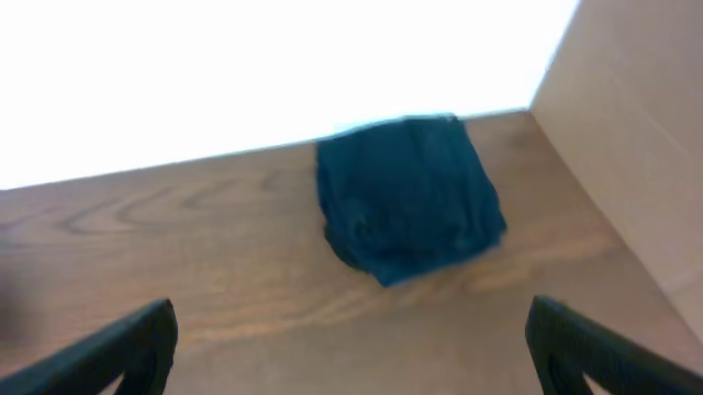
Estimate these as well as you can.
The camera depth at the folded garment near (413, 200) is 54 cm.
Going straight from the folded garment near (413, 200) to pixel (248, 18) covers 35 cm.
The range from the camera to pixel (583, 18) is 56 cm.
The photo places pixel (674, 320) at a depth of 49 cm.
